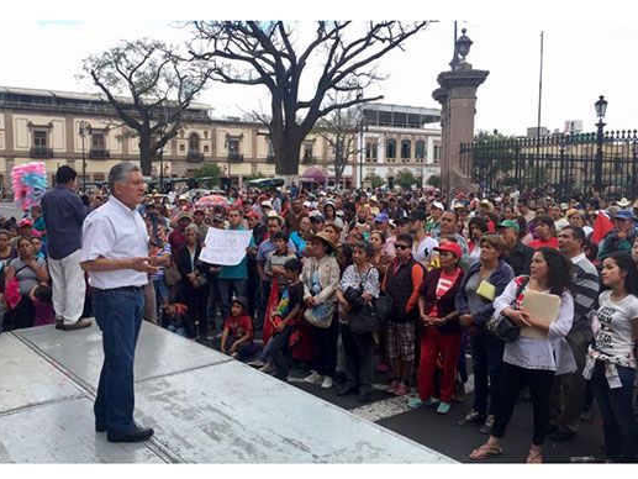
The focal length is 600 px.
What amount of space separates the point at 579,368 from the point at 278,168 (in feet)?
66.9

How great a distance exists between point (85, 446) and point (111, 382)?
422 millimetres

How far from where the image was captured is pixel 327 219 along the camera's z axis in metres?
10.0

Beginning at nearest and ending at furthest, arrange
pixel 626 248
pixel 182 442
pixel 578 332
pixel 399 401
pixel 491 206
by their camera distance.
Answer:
pixel 182 442 → pixel 578 332 → pixel 399 401 → pixel 626 248 → pixel 491 206

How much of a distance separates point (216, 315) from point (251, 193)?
533 inches

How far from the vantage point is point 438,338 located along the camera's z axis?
18.6ft

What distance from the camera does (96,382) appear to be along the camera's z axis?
458 cm

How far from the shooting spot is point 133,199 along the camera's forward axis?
141 inches

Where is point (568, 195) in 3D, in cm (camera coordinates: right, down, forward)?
(736, -129, 1780)

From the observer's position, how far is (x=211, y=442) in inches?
143

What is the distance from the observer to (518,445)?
4896 mm

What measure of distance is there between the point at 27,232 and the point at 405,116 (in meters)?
68.8

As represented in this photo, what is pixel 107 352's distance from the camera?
3.50 metres

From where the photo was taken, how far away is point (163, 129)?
1623 inches

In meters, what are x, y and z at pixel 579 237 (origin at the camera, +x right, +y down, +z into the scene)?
(2.28, -0.02, 5.29)

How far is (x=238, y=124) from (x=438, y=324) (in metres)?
62.0

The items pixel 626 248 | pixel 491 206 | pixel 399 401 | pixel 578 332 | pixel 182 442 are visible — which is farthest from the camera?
pixel 491 206

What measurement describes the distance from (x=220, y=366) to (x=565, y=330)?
8.87 feet

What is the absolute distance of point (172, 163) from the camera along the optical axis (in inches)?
2394

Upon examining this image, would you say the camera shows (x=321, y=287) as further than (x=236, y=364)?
Yes

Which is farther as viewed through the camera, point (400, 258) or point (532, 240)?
point (532, 240)

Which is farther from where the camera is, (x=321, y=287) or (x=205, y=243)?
(x=205, y=243)

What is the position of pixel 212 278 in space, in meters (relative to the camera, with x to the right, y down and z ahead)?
(-1.46, 0.53, 8.17)
